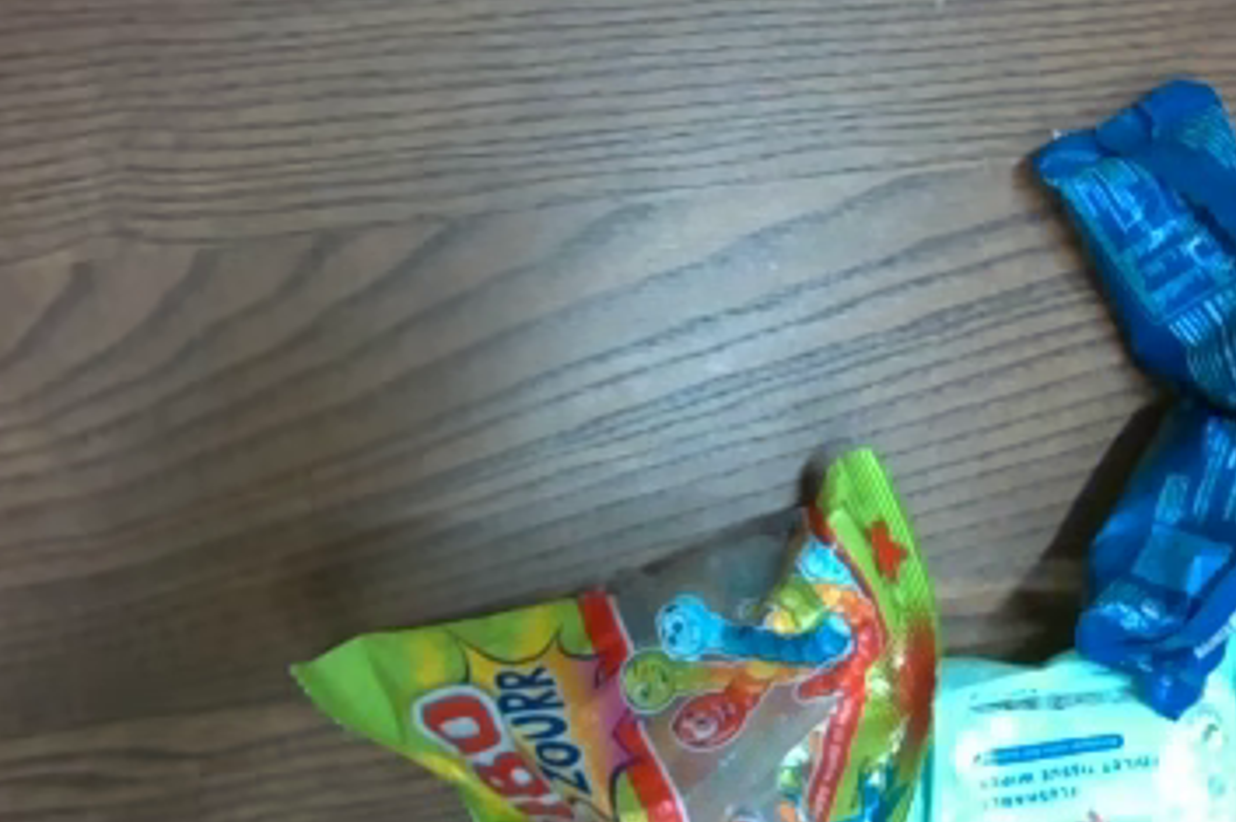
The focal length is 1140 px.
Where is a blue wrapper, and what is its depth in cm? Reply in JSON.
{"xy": [1153, 180], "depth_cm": 31.6}
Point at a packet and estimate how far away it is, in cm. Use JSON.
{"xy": [1083, 792], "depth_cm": 33.2}
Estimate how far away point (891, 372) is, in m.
0.338
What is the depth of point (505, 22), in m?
0.306
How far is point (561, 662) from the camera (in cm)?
28.6
